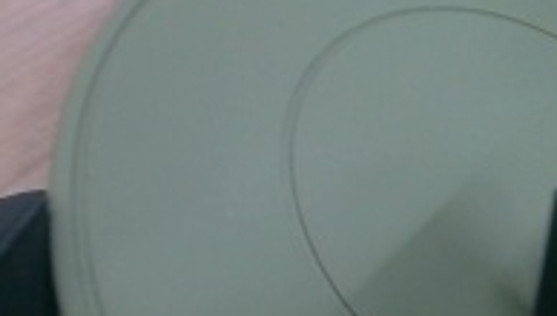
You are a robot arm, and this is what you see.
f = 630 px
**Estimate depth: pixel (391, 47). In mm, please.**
116 mm

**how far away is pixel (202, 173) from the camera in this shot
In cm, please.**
9.3 cm

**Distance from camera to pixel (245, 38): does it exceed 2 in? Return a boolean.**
true

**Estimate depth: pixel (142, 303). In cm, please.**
8.1 cm

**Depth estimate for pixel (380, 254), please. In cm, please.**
9.3 cm

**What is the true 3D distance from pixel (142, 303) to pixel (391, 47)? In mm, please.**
65 mm

